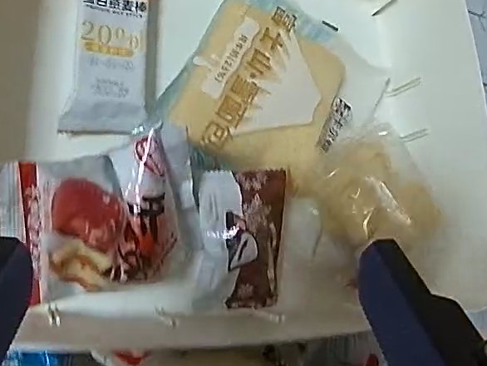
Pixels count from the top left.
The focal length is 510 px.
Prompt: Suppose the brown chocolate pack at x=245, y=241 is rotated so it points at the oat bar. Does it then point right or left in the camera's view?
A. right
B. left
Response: B

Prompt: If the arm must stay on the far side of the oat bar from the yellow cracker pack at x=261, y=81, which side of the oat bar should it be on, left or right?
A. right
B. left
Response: B

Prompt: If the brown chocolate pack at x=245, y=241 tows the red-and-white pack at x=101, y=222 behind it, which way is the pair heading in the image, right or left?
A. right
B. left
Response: A

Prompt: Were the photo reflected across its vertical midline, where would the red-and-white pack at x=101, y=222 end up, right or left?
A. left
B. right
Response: B

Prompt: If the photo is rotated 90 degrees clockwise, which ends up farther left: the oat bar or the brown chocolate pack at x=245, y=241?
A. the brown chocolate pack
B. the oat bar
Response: A

